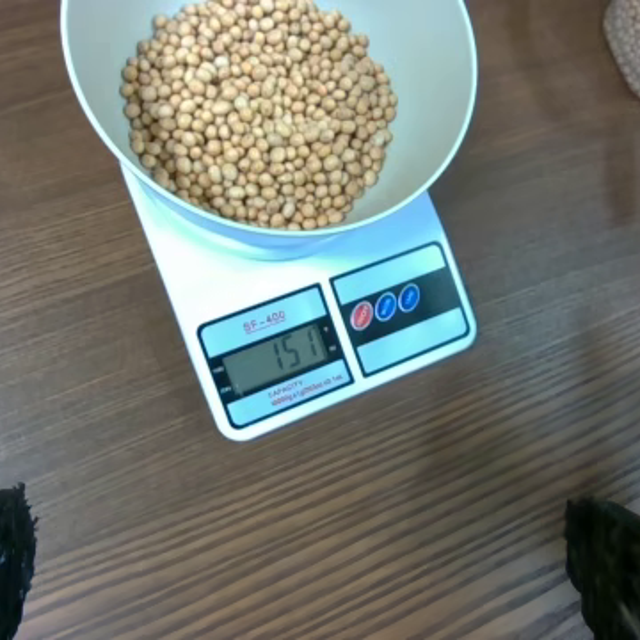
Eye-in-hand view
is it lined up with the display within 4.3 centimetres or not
no
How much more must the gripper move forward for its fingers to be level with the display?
18.8 centimetres
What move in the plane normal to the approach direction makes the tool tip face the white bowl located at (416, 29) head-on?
4.9 centimetres right; 7.7 centimetres up
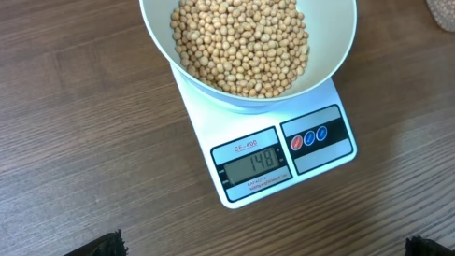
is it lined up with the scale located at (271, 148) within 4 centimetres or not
no
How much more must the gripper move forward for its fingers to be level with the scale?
19.7 centimetres
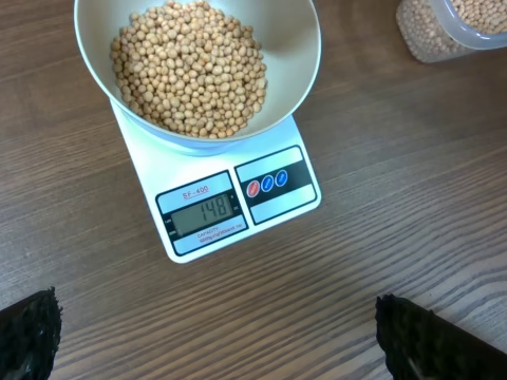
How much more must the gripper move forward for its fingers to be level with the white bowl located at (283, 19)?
23.9 centimetres
